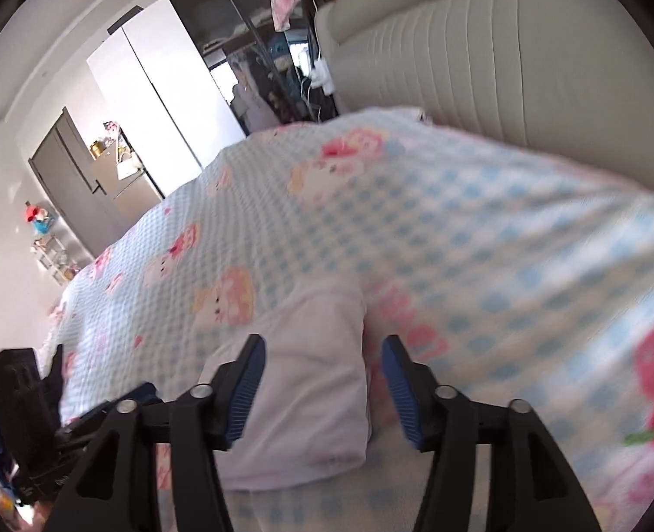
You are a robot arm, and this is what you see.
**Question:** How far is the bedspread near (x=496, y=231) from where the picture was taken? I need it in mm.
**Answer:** Around 174 millimetres.

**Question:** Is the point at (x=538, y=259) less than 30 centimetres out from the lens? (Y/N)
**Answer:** Y.

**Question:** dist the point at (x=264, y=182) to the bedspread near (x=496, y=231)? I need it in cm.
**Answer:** Around 47.3 centimetres.

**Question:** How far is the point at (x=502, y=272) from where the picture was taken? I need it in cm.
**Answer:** Around 15.1 centimetres.

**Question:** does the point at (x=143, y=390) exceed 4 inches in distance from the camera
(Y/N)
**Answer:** Y.

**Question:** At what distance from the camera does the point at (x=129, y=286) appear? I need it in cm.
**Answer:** Around 60.4 centimetres.

